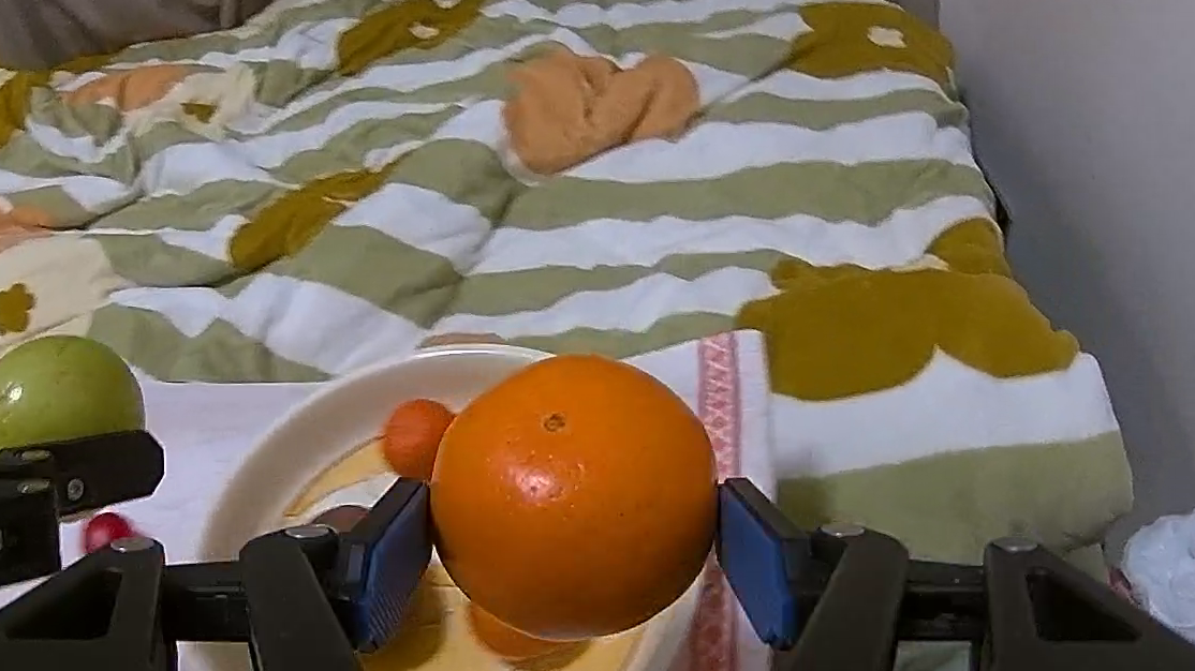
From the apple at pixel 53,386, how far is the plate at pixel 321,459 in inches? About 6.6 in.
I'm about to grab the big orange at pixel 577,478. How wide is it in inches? About 1.9 in.
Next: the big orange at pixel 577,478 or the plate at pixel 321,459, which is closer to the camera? The big orange.
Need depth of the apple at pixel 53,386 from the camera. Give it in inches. About 7.3 in.
